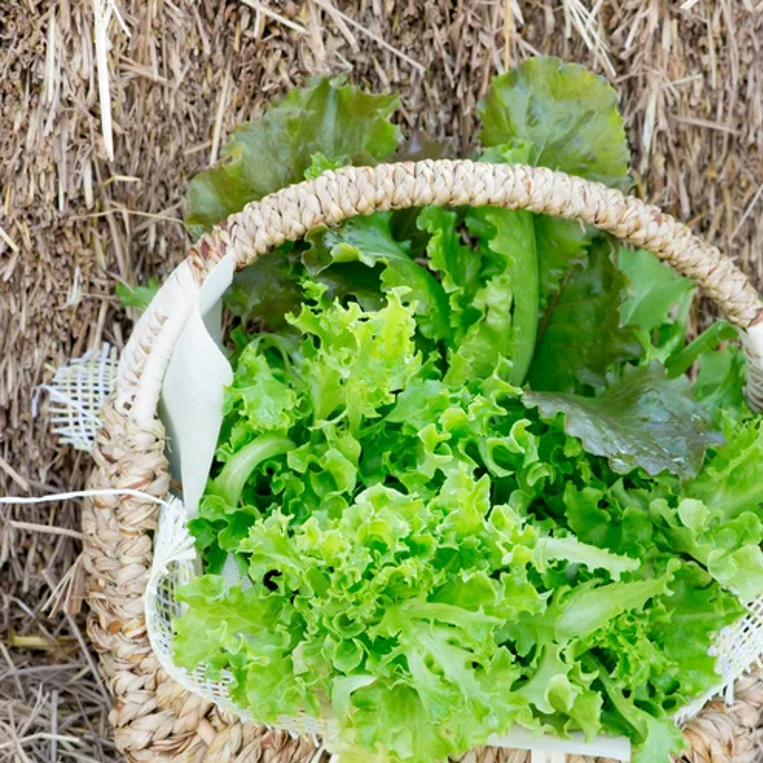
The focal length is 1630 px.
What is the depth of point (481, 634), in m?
0.742
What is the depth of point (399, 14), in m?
0.888
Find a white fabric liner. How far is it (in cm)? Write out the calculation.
Location: (193, 467)
Opposite edges: (45, 386), (749, 671)
Apparent size = √((749 − 45)² + (671 − 386)²) = 760 px
Real size ≈ 37.1 cm
Depth = focal length × real size / apparent size = 1630 × 37.1 / 760 = 79.6 cm
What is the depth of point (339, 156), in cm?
86.5
